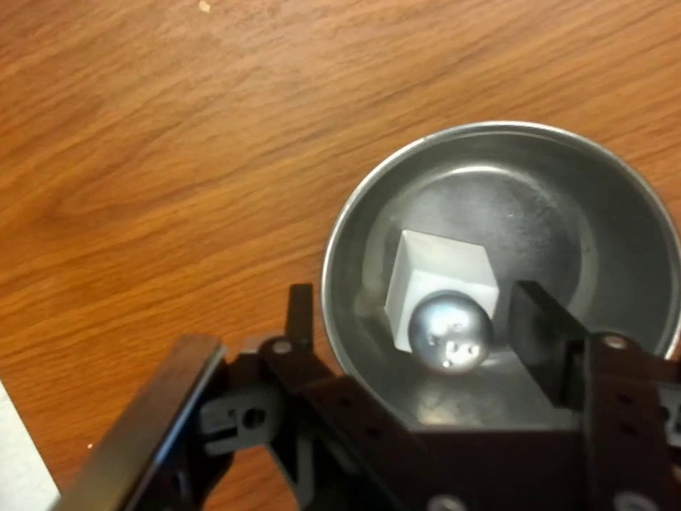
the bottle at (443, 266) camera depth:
175 mm
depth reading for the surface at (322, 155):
227 mm
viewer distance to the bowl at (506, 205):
215 mm
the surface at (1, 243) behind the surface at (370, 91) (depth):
41 mm
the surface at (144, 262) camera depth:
250 mm
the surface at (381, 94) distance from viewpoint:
218 mm
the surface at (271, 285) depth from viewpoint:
243 mm
